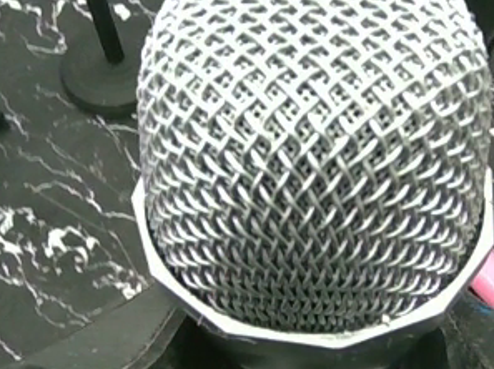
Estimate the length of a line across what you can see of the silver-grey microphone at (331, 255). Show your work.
Actual size ≈ 4.7 cm
Endpoints: (148, 255), (486, 255)
Size in the image = 486 − 148 = 338 px
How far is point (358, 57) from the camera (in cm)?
7.4
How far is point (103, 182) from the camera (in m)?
0.57
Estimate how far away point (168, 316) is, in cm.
9.3
